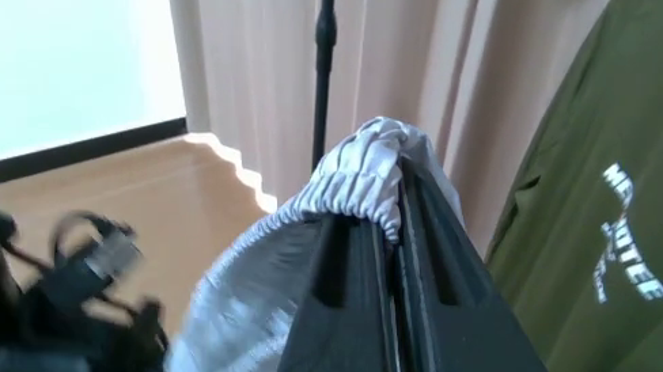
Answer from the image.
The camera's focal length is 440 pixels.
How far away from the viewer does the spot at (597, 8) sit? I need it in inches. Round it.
The depth is 20 inches.

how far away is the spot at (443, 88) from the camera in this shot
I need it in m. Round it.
Somewhere near 0.70 meters.

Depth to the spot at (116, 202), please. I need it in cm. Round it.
Roughly 159 centimeters from the viewpoint.

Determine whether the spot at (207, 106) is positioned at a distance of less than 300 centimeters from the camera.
Yes

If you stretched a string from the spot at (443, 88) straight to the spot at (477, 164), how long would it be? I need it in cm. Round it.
~14 centimeters

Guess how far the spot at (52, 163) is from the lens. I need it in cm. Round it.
About 181 centimeters from the camera.

